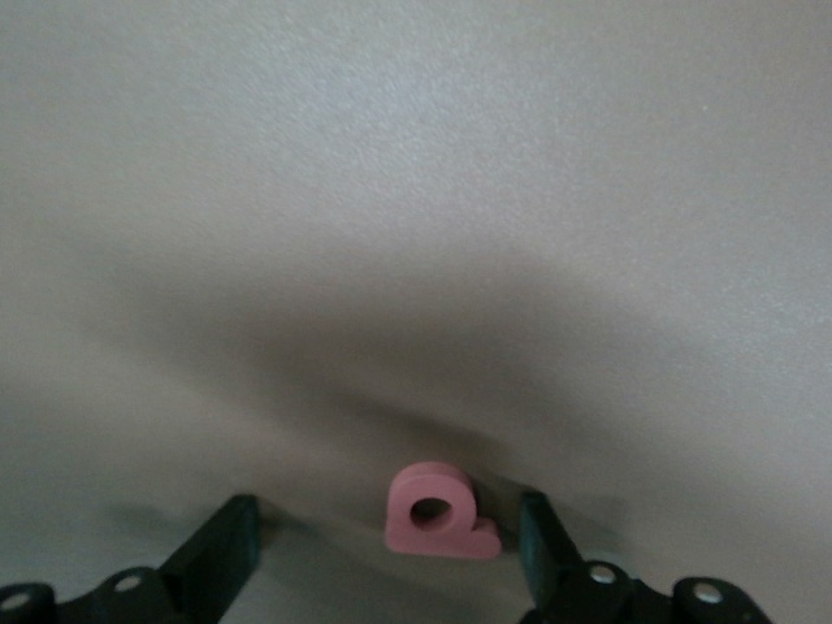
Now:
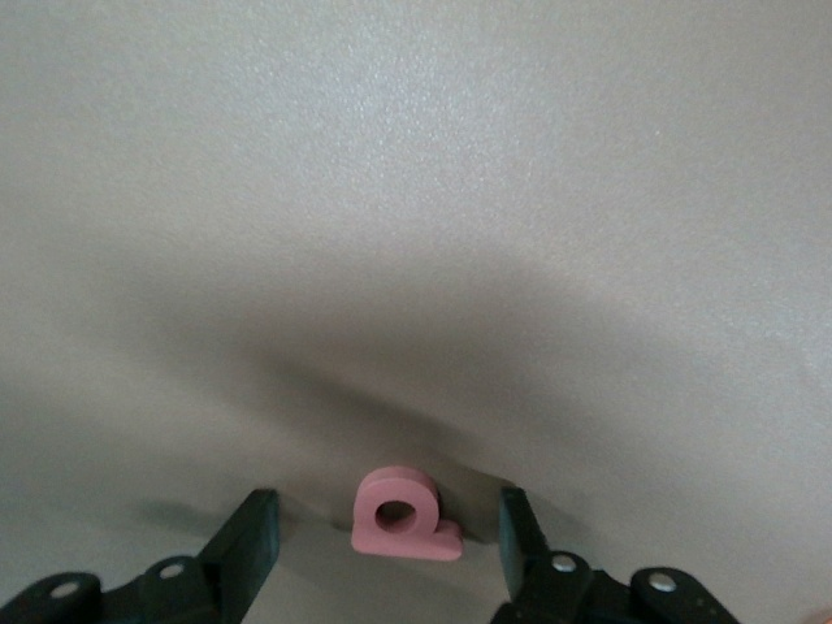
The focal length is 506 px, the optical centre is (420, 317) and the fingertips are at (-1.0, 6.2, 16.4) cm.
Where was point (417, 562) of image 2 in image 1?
[454, 561]
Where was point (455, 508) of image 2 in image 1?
[492, 506]
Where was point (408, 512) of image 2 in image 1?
[444, 509]
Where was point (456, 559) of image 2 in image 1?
[494, 558]
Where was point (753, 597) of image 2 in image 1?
[799, 609]
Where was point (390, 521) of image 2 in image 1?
[425, 519]
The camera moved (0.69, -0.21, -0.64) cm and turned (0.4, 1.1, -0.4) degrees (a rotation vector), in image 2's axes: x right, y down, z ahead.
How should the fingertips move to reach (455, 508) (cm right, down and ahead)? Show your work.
Same point in image 1: (492, 506)
Lens distortion: small
With the camera's turn undone = (492, 506) rotated by (-0.4, -1.1, 0.4) degrees = (481, 510)
Parallax in x = 481 - 455 = 26 px
Pixels from centre = 481 - 420 = 61 px
Depth = (focal length * move right - pixels from centre * move ahead) / parallax = (506 * 0.69 - 61 * (-0.64)) / 26 = (349.14 - (-39.04)) / 26 = 388.18 / 26 = 14.9 cm
Right of the camera = (x - centre x) * depth / focal length = (455 - 420) * 14.9 / 506 = 1.0 cm
Down from the camera = (y - centre y) * depth / focal length = (508 - 317) * 14.9 / 506 = 5.6 cm
Offset = (right, down, depth) - fingertips = (1.0, 5.6, 14.9) - (-1.0, 6.2, 16.4) = (2.0, -0.6, -1.5) cm
Is that point where the fingertips would close? maybe
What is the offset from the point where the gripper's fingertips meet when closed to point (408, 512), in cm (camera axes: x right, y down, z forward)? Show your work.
Same point in image 1: (444, 509)
Lens distortion: small
With the camera's turn undone = (444, 509) rotated by (-0.4, -1.1, 0.4) degrees = (433, 513)
Parallax in x = 433 - 408 = 25 px
Pixels from centre = 433 - 420 = 13 px
Depth = (focal length * move right - pixels from centre * move ahead) / parallax = (506 * 0.69 - 13 * (-0.64)) / 25 = (349.14 - (-8.32)) / 25 = 357.46 / 25 = 14.3 cm
Right of the camera = (x - centre x) * depth / focal length = (408 - 420) * 14.3 / 506 = -0.3 cm
Down from the camera = (y - centre y) * depth / focal length = (512 - 317) * 14.3 / 506 = 5.5 cm
Offset = (right, down, depth) - fingertips = (-0.3, 5.5, 14.3) - (-1.0, 6.2, 16.4) = (0.7, -0.7, -2.1) cm
Is that point where the fingertips would close? yes
